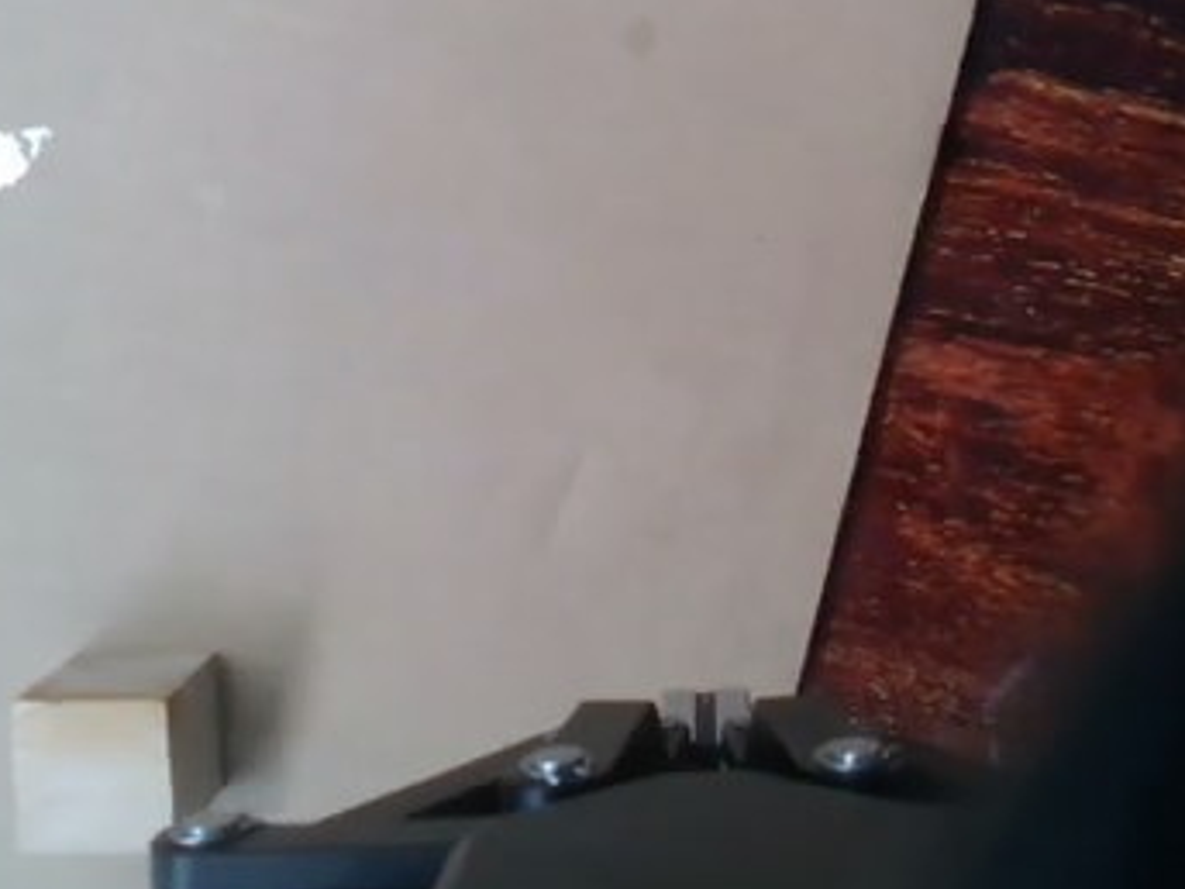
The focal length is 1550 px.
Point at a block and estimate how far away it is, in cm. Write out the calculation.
Location: (115, 721)
Opposite edges: (118, 656), (118, 852)
Apparent span = 852 - 656 = 196 px
Real span ≈ 3.9 cm
Distance = focal length × real span / apparent span = 1550 × 3.9 / 196 = 30.8 cm
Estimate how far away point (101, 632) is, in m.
0.332
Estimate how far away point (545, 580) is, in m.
0.331
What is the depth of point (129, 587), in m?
0.331
